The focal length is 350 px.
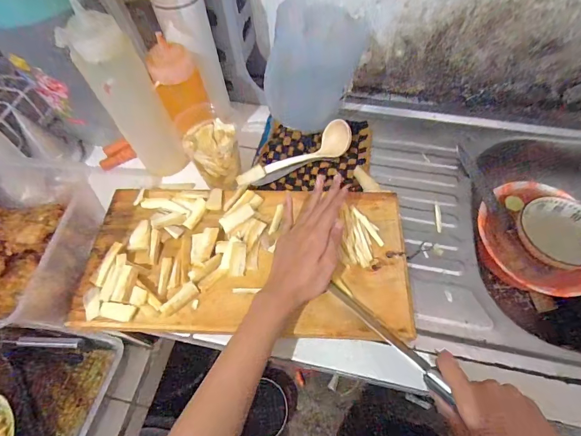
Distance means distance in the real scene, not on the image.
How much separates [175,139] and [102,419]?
1.553 feet

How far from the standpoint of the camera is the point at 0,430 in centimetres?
53.6

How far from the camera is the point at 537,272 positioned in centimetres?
50.8

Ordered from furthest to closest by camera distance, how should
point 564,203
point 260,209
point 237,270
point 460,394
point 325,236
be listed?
point 564,203
point 260,209
point 237,270
point 325,236
point 460,394

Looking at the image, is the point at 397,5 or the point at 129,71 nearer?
the point at 129,71

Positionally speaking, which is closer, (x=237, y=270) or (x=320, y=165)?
(x=237, y=270)

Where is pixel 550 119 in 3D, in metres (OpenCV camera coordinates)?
(0.441, -0.166, 0.571)

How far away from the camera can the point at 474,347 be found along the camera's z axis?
0.394m

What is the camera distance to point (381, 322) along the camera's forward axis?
1.245ft

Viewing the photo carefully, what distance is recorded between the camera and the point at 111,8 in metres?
0.409

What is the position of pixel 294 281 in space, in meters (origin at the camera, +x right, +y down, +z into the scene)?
(0.005, 0.067, 0.360)

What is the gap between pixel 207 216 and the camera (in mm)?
468

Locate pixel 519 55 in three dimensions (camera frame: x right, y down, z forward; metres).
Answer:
(0.341, -0.241, 0.504)

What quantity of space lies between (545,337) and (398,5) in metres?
0.527

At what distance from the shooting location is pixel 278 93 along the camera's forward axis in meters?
0.590

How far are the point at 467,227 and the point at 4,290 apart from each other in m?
0.575

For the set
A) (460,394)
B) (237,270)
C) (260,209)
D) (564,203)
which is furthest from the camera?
(564,203)

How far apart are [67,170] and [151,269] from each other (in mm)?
250

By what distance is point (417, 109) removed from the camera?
0.609 m

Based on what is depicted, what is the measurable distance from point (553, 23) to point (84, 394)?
896 millimetres

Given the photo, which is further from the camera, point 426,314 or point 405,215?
point 405,215

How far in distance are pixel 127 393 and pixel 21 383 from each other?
6.05 inches

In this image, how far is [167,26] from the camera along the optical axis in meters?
0.441
